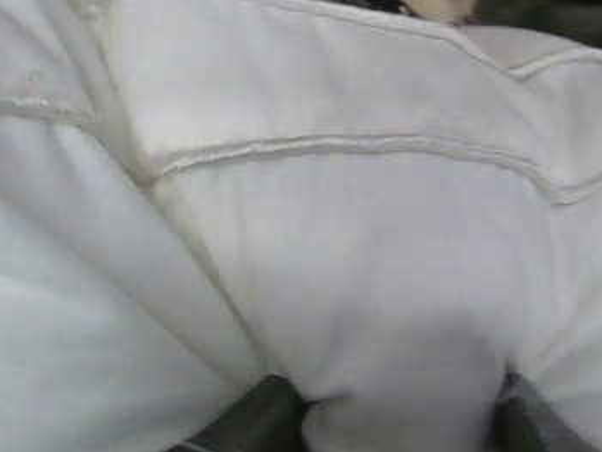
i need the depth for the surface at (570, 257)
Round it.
5 inches

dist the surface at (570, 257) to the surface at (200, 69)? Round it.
3 inches

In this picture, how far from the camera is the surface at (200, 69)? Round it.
6 inches

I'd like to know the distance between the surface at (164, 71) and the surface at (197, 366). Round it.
2 inches

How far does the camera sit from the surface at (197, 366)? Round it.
5 inches

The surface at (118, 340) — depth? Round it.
5 inches

